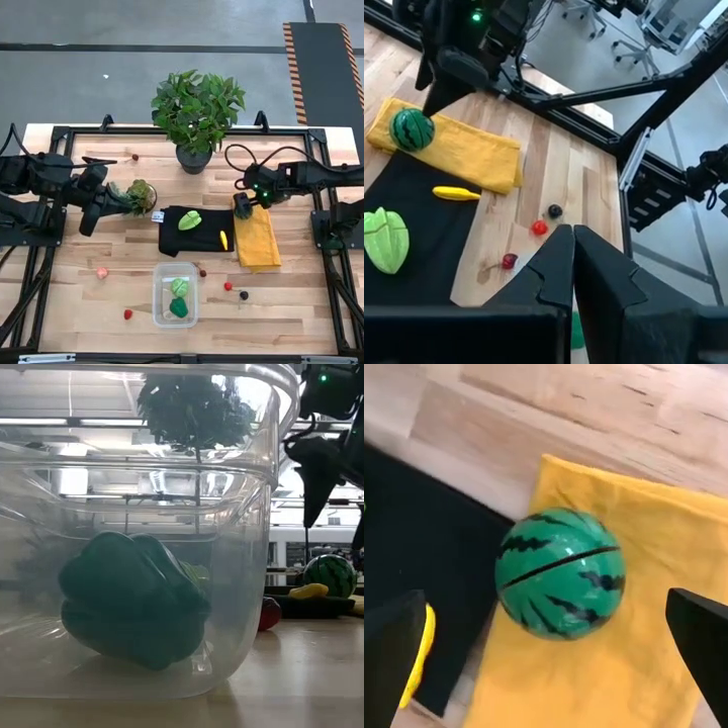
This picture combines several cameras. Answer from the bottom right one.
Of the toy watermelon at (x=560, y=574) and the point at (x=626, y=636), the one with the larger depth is the point at (x=626, y=636).
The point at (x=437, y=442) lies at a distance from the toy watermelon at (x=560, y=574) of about 0.13 m.
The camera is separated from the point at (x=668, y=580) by 0.18 m.
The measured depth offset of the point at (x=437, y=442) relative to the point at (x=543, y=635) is 0.06 m.
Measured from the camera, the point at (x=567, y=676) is 0.19 m away.
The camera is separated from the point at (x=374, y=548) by 0.21 m.
